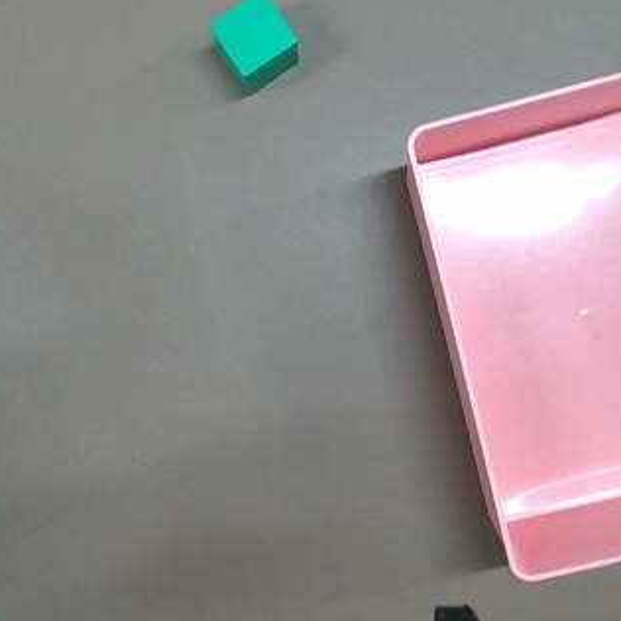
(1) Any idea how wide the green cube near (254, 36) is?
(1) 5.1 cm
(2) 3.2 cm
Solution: 1
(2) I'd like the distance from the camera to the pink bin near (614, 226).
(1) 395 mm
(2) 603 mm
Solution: 2
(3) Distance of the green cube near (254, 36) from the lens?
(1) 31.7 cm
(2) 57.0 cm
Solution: 2
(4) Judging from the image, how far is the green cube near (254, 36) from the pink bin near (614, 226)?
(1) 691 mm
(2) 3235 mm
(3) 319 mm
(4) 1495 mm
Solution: 3
